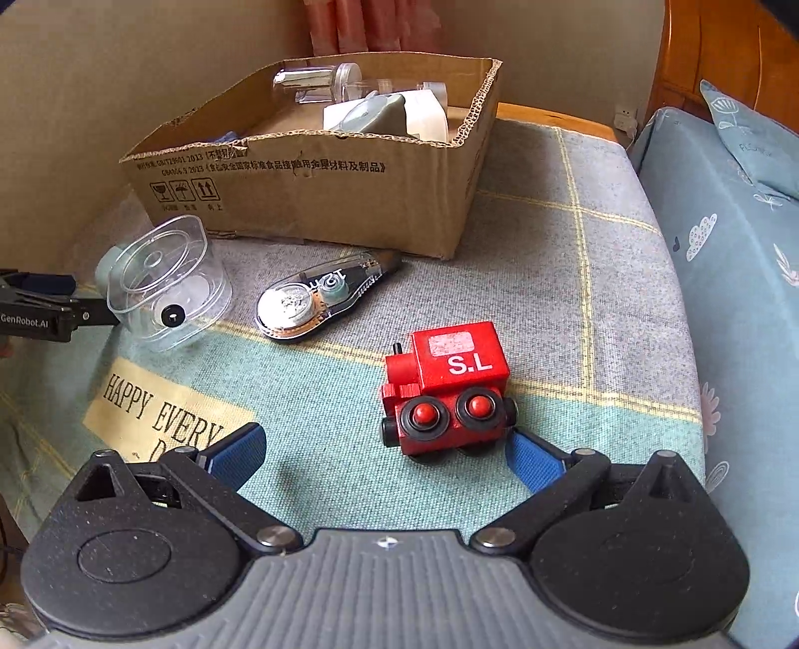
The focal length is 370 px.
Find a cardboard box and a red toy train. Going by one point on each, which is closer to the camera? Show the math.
Cardboard box: at (292, 178), depth ≈ 19.2 cm
Red toy train: at (445, 400), depth ≈ 14.1 cm
Depths: 14.1 < 19.2
Closer: red toy train
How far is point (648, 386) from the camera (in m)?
0.160
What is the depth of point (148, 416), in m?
0.176
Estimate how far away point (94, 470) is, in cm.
6.8
